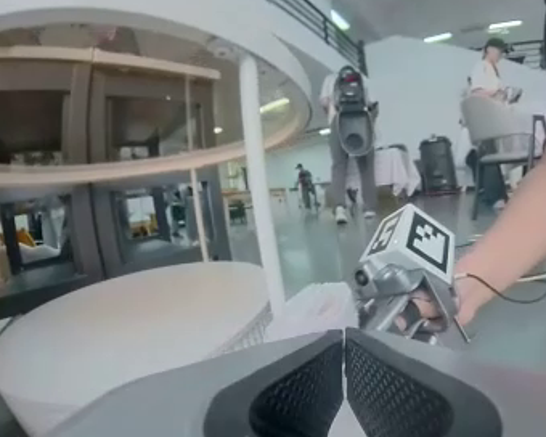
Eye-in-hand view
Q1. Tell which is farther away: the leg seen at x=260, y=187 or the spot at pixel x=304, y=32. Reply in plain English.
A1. When the leg seen at x=260, y=187 and the spot at pixel x=304, y=32 are compared by camera distance, the farther is the spot at pixel x=304, y=32.

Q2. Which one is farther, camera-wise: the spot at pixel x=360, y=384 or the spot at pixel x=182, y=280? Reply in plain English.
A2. Given the spot at pixel x=360, y=384 and the spot at pixel x=182, y=280, the farther one from the lens is the spot at pixel x=182, y=280.

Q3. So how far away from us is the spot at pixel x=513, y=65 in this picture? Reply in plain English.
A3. Seen from the camera, the spot at pixel x=513, y=65 lies at a depth of 261.3 centimeters.

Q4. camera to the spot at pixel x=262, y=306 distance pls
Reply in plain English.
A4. The distance from the camera to the spot at pixel x=262, y=306 is 28.6 centimeters.

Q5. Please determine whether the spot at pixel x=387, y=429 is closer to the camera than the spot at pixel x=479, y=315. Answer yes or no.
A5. Yes

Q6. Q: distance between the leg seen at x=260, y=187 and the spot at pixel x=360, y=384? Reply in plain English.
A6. distance from the leg seen at x=260, y=187 to the spot at pixel x=360, y=384 is roughly 11.9 centimeters

